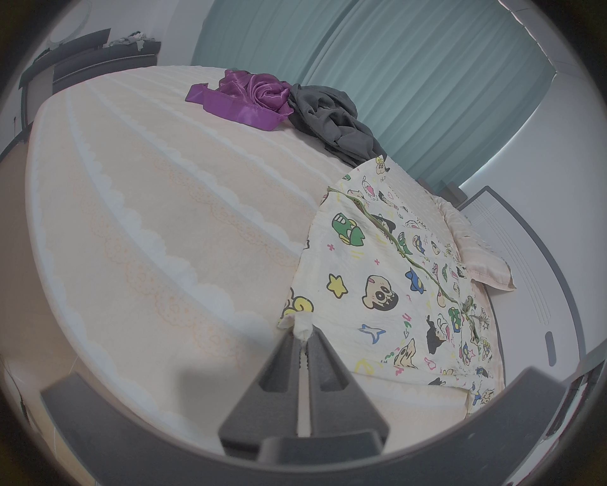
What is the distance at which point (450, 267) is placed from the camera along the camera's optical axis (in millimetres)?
348

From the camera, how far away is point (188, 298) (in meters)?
0.08

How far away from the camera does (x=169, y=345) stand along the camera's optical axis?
65 millimetres

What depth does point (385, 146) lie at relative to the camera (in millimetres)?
1267

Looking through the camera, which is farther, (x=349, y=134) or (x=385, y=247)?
(x=349, y=134)

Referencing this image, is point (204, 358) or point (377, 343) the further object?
point (377, 343)

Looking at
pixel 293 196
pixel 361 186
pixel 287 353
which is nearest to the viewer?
pixel 287 353

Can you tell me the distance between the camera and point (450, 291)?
0.875 ft

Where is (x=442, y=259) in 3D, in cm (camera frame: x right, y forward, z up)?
(36.0, 34.4, -4.3)

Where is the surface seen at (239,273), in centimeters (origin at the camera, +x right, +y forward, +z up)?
(-4.4, 10.8, -2.1)

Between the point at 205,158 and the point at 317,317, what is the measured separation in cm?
19.1

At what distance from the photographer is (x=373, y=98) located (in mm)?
1016

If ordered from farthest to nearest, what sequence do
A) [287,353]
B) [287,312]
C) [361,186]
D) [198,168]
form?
[361,186] → [198,168] → [287,312] → [287,353]

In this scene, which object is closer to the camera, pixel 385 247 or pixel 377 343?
pixel 377 343

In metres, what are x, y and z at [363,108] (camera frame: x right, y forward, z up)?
(0.513, 1.097, 1.146)

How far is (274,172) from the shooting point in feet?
0.64

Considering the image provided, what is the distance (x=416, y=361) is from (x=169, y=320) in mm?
219

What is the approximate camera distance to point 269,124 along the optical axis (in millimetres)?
257

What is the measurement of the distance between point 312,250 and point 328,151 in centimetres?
30.0

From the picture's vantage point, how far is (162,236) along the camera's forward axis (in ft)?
0.30

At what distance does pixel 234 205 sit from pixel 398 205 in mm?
377

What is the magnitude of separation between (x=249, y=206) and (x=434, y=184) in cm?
193.3
